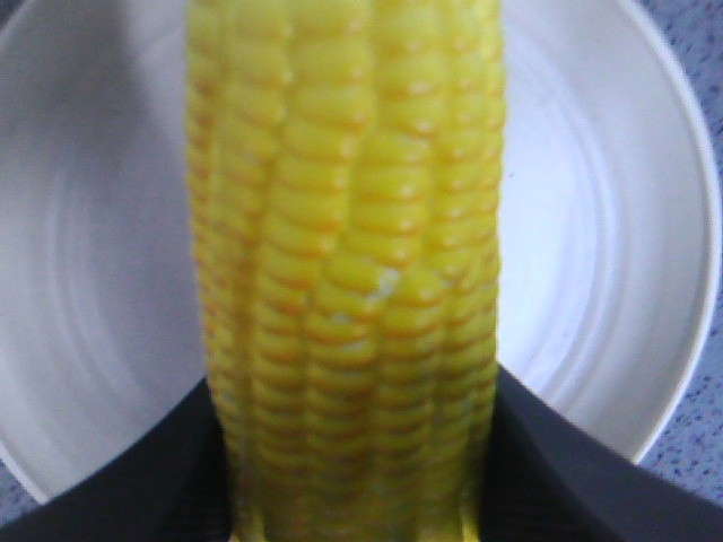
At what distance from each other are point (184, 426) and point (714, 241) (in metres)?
0.145

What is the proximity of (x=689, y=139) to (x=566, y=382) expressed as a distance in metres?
0.078

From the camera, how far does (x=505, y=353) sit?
0.573 feet

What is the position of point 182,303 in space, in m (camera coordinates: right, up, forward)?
(-0.048, -0.016, 0.165)

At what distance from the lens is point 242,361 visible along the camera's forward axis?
84mm

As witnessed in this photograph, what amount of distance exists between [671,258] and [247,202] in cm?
13.6

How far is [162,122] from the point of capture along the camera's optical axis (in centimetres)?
15.4

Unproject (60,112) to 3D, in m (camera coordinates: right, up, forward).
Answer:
(-0.074, 0.035, 0.147)

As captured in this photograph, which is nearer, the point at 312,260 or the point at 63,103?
the point at 312,260

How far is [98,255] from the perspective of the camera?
160 millimetres

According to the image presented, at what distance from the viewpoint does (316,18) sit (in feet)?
0.220

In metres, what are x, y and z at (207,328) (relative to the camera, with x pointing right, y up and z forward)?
(-0.022, -0.013, 0.089)

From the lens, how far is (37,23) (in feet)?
0.438

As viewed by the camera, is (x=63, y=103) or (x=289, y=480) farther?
(x=63, y=103)

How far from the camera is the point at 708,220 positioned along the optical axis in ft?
0.504

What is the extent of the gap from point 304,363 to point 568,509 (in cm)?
3.8

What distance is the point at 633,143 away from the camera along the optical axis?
6.19 inches

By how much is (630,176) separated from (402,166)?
0.116m

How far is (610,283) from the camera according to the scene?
168 millimetres

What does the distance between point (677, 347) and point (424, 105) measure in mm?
132
